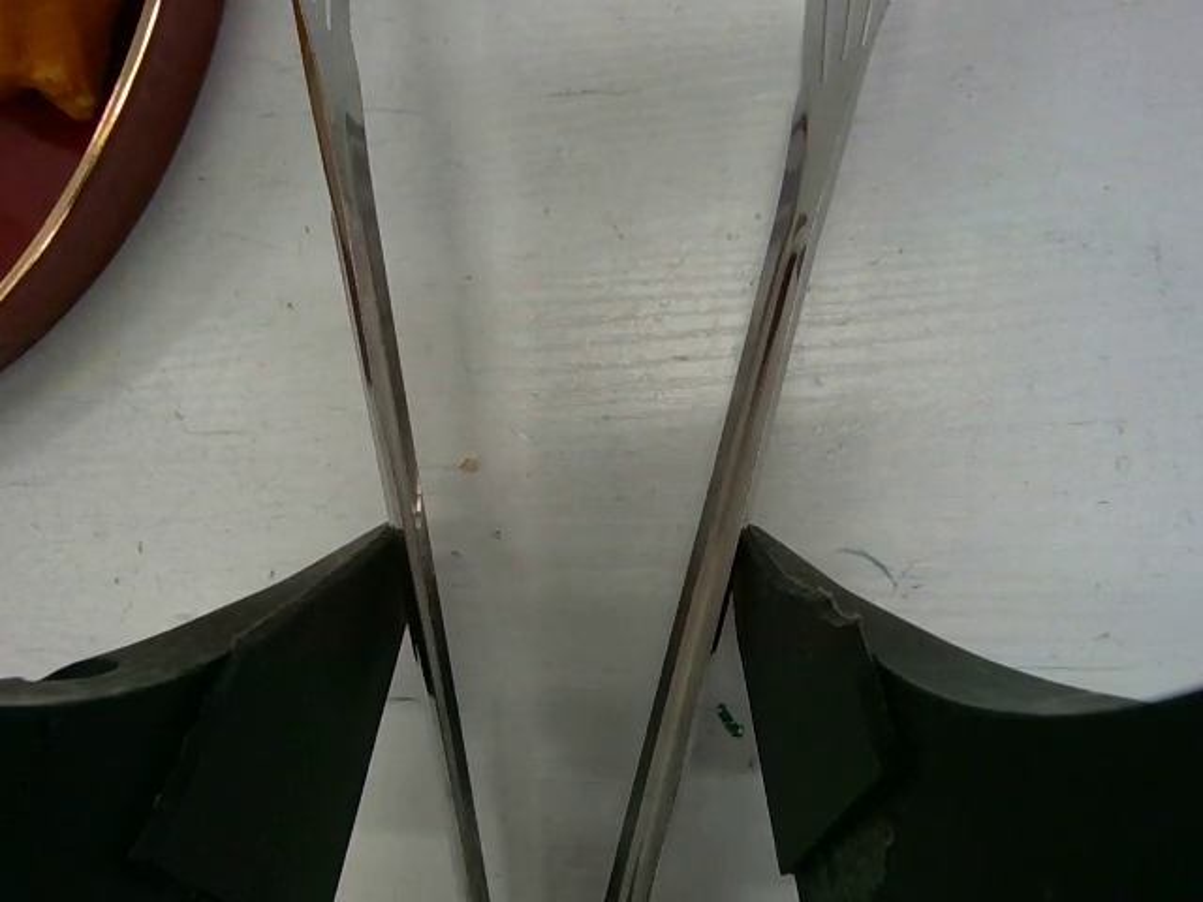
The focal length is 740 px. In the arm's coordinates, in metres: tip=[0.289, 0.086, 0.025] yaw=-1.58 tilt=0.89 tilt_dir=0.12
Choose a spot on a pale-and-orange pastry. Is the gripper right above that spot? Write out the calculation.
Pale-and-orange pastry: pixel (57, 42)
Where the gripper would land: (581, 538)
Gap right in the picture ≈ -0.101 m
Gap up in the picture ≈ 0.099 m
Picture right, in the arm's axes = (cos(yaw), sin(yaw)) = (cos(-1.58), sin(-1.58)) = (-0.009, -1.000)
Picture up, in the arm's axes = (-sin(yaw), cos(yaw)) = (1.000, -0.009)
Move = gap right × picture right + gap up × picture up = -0.101 × (-0.009, -1.000) + 0.099 × (1.000, -0.009) = (0.100, 0.100) m
New position = tip + move = (0.289, 0.086) + (0.100, 0.100) = (0.389, 0.186) m
Distance to move = √(0.100² + 0.100²) = 0.141 m
Lined up (within 0.02 m)? 0.141 ≥ 0.02, so no
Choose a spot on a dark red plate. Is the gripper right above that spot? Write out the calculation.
Dark red plate: pixel (78, 183)
Where the gripper would land: (581, 538)
Gap right in the picture ≈ -0.095 m
Gap up in the picture ≈ 0.070 m
Picture right, in the arm's axes = (cos(yaw), sin(yaw)) = (cos(-1.58), sin(-1.58)) = (-0.009, -1.000)
Picture up, in the arm's axes = (-sin(yaw), cos(yaw)) = (1.000, -0.009)
Move = gap right × picture right + gap up × picture up = -0.095 × (-0.009, -1.000) + 0.070 × (1.000, -0.009) = (0.071, 0.094) m
New position = tip + move = (0.289, 0.086) + (0.071, 0.094) = (0.360, 0.180) m
Distance to move = √(0.071² + 0.094²) = 0.118 m
Lined up (within 0.02 m)? 0.118 ≥ 0.02, so no
